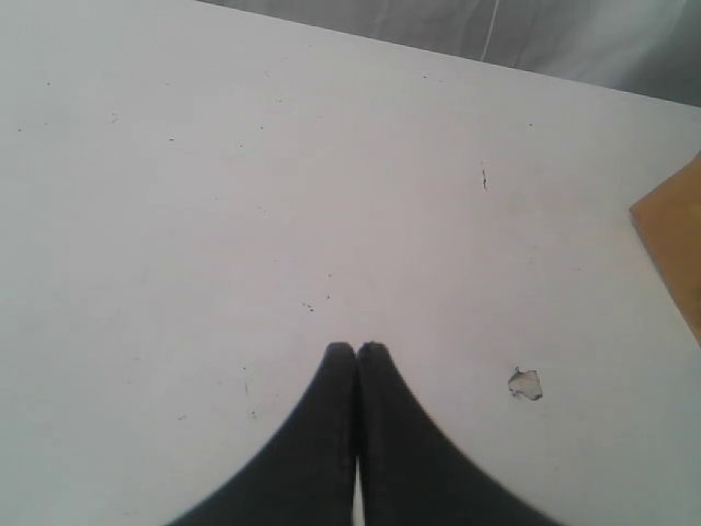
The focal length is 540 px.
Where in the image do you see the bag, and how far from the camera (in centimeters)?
[675,236], 40.0 centimeters

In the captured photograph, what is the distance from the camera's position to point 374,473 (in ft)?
0.236

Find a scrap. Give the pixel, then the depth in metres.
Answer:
(525, 385), 0.327 metres

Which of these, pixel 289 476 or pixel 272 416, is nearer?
pixel 289 476

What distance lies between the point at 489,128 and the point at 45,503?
0.481 meters

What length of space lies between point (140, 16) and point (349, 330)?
0.496m

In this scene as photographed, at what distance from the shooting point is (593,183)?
1.664 ft

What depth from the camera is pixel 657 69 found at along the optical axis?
71.0 centimetres

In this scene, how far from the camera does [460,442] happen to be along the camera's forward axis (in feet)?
0.962

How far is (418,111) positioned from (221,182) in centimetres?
23.8

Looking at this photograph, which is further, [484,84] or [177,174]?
[484,84]

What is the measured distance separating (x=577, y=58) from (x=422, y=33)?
214mm

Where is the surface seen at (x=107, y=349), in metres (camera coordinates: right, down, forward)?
(-0.135, 0.062, 0.305)

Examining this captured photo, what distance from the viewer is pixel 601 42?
2.352 feet

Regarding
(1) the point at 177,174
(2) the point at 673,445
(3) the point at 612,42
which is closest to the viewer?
(2) the point at 673,445

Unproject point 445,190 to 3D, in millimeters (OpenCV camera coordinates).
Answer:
(84, -42, 466)

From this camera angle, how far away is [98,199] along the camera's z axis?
1.291 feet

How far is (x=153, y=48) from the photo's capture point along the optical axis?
1.906 ft

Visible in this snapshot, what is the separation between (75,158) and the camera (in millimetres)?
425
